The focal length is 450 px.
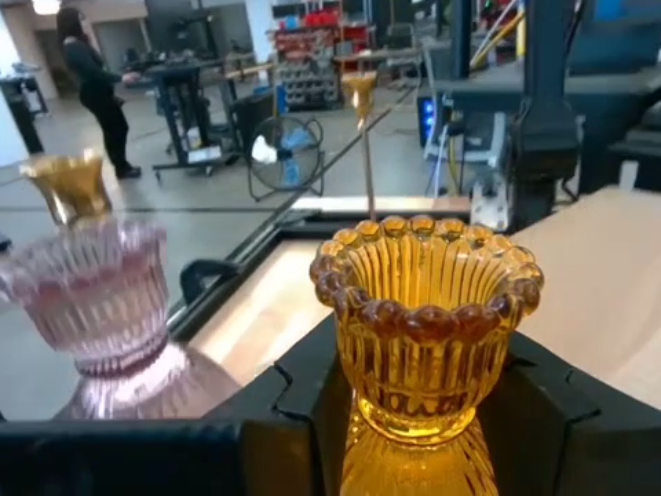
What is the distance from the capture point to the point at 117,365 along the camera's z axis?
0.12 metres

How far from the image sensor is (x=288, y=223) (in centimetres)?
71.7

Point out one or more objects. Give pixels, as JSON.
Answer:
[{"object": "amber glass candle stick holder", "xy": [427, 324]}, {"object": "pink glass holder", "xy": [97, 296]}]

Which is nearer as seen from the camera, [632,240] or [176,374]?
[176,374]

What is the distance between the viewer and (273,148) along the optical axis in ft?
12.05

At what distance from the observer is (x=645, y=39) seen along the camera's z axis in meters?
0.83

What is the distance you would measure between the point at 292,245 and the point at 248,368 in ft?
0.88

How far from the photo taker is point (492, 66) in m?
1.06

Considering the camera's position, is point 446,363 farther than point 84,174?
No

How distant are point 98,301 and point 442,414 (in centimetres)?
8.1

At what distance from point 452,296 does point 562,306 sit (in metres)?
0.15

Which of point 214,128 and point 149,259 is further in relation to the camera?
point 214,128

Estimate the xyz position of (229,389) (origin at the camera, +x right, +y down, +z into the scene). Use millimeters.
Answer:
(-33, 47, 151)

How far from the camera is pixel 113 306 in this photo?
0.360ft

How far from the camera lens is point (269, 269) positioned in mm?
621

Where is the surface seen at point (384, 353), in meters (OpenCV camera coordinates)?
(0.009, 0.017, 0.070)

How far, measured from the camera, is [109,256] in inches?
4.32

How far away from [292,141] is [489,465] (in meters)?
3.87
